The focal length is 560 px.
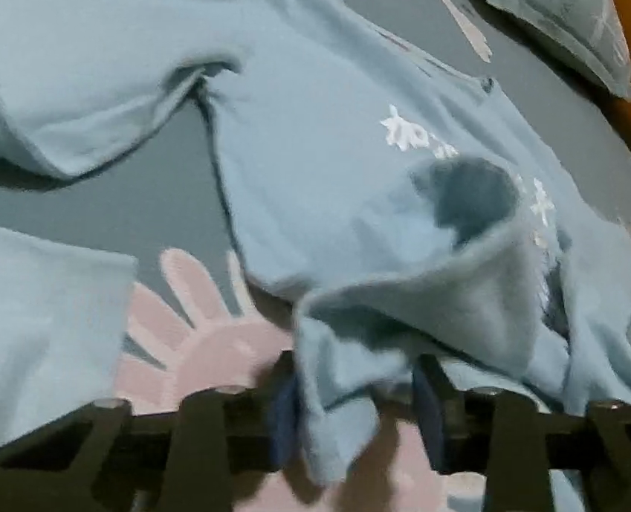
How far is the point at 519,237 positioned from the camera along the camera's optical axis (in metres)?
0.149

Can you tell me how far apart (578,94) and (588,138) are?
0.755ft

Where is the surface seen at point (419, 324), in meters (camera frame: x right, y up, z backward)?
(0.029, -0.020, -0.155)

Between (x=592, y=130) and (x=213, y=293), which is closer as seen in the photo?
(x=213, y=293)

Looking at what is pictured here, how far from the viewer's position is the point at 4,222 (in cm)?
12.8

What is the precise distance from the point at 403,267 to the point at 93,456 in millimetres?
117

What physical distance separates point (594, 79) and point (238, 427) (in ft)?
3.504

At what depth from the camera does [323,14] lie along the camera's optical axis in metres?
0.316

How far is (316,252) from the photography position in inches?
7.64

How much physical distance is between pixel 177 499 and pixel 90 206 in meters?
0.105

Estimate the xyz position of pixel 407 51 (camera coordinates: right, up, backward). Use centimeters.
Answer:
(6.9, 15.7, -40.0)

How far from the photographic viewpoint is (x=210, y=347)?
5.82 inches

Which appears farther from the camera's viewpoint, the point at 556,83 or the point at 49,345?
the point at 556,83

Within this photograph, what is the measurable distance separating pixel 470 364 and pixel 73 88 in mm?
157

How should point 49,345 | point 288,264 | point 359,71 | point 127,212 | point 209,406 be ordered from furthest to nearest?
point 359,71 > point 288,264 > point 127,212 > point 49,345 > point 209,406

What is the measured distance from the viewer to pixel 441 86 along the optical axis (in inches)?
15.45

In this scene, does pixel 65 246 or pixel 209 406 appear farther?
pixel 65 246

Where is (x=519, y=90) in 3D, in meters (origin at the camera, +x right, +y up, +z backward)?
(0.236, 0.193, -0.594)

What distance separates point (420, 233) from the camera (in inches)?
7.34

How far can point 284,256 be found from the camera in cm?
18.6

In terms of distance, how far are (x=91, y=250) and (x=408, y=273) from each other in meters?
0.085

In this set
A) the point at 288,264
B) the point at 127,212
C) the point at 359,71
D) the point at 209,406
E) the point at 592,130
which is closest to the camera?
the point at 209,406

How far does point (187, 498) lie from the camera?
69 millimetres
